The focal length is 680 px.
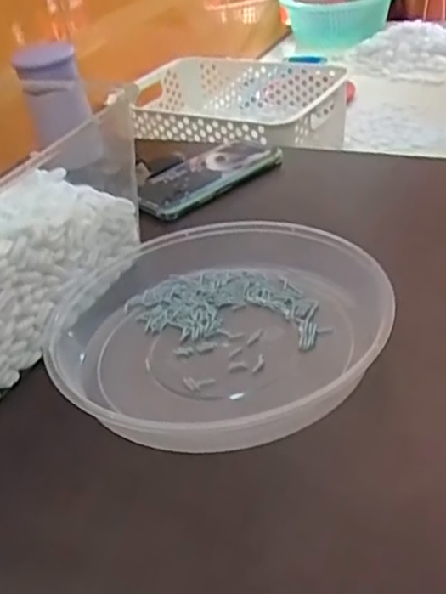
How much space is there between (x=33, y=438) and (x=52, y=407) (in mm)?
25

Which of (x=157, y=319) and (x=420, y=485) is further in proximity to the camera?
(x=157, y=319)

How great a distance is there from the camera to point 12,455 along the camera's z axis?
0.442m

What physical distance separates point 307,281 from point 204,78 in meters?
0.663

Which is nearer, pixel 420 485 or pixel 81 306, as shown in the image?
pixel 420 485

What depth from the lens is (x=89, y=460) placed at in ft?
1.391

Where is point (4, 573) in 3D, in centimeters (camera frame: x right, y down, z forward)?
(-11.7, 14.9, 36.8)

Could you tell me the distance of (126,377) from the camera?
474 mm

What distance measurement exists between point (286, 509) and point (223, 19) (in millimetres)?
1448

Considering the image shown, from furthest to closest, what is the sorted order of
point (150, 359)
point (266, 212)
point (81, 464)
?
point (266, 212) > point (150, 359) > point (81, 464)

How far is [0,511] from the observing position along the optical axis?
0.406 metres

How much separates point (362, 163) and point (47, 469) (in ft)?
1.550

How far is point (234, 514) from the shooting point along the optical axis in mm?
369

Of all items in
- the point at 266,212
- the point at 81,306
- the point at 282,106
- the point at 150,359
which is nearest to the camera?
the point at 150,359

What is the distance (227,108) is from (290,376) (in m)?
0.749

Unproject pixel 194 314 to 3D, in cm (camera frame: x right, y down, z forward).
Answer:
(-2.2, 1.4, 52.6)

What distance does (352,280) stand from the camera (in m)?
0.508

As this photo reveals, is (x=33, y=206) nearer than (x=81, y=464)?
No

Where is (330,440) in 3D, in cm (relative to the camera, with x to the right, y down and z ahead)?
(6.3, 8.5, 39.6)

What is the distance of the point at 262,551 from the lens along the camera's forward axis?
348mm

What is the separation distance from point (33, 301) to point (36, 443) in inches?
4.08

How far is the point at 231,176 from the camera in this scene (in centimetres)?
71.5

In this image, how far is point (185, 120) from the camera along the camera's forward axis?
0.907 metres
